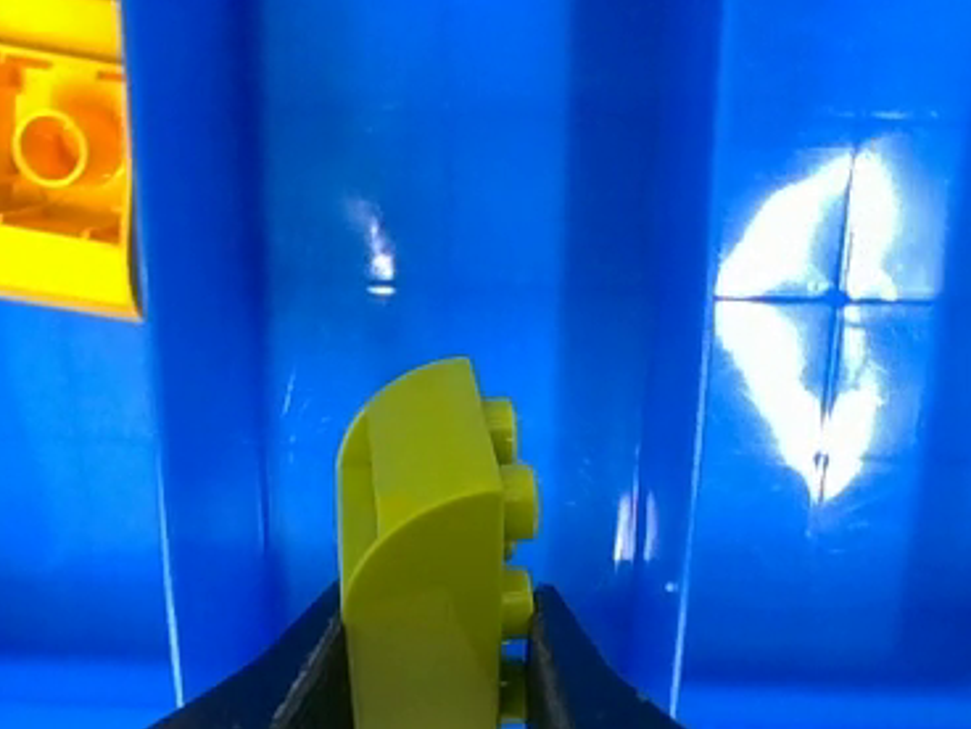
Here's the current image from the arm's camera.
<question>If this photo were turned upside down, which would then appear higher in it: the yellow lego seen at 43,104 or the lime green lego seen at 434,489?</question>
<answer>the lime green lego</answer>
<question>Moving at the same steady speed straight from the camera, which could the gripper reach last, the yellow lego seen at 43,104 or the lime green lego seen at 434,489?</question>
<answer>the yellow lego</answer>
<question>If the camera's near clipping plane were pushed steadily outward, which of the lime green lego seen at 434,489 or the yellow lego seen at 43,104 would get clipped first?</question>
<answer>the lime green lego</answer>
<question>Suppose the yellow lego seen at 43,104 gets flicked horizontally so it leaves the picture as soon as possible. Does it go left or right?</question>
<answer>left</answer>
<question>If you covered the half of the photo that does show the yellow lego seen at 43,104, which half would stay visible, left or right?</question>
<answer>right</answer>
